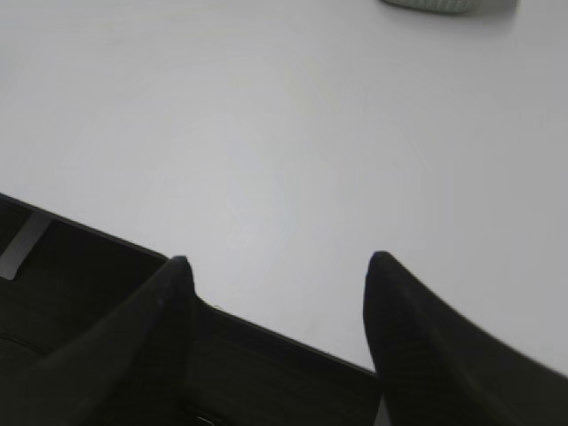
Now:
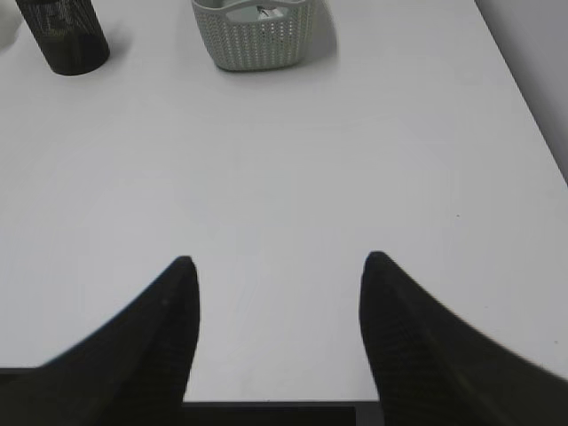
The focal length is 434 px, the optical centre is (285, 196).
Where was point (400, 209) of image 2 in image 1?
[529, 211]
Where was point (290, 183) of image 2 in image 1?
[415, 145]
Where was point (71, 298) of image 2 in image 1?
[177, 190]
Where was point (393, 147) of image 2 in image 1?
[545, 140]
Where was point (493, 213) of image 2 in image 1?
out of view
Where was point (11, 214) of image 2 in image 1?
[144, 93]
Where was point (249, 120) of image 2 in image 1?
[392, 63]
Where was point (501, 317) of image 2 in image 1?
out of view
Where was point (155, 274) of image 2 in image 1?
[256, 194]
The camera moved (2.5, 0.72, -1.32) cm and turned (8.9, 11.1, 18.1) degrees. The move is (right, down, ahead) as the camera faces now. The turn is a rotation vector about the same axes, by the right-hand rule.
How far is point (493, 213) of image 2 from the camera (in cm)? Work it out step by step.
In image 1: out of view, so can't triangulate
Estimated depth ~ 39.7 cm
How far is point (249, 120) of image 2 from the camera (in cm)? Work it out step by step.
In image 1: (392, 63)
Lens distortion: small
Without the rotation = (392, 63) rotated by (-8.9, -11.1, -18.1) degrees = (271, 123)
Parallax in x = 271 - 249 = 22 px
Pixels from centre = 271 - 285 = -14 px
Depth = (focal length * move right - pixels from centre * move ahead) / parallax = (434 * 2.5 - (-14) * (-1.32)) / 22 = (1085 - 18.48) / 22 = 1066.52 / 22 = 48.5 cm
